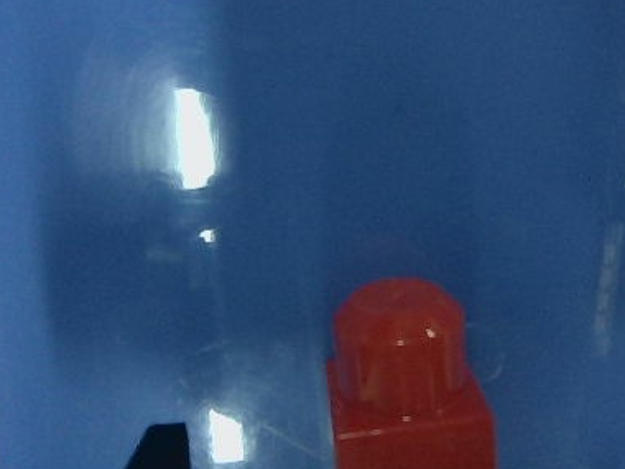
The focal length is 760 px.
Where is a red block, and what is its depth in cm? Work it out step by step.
Location: (405, 427)
Edges: (333, 426), (490, 413)
Size in the image = sqrt((490 - 333)**2 + (426 - 413)**2) = 158 px
Actual size ~ 2.9 cm
Depth = focal length * actual size / size in the image = 760 * 2.9 / 158 = 13.9 cm
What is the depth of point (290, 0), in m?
0.147
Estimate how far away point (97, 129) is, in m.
0.148
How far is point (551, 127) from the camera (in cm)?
16.0
